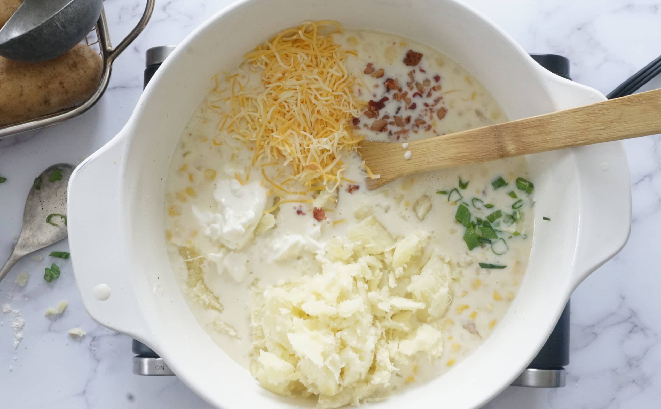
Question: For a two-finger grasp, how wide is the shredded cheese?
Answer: 0.094 meters

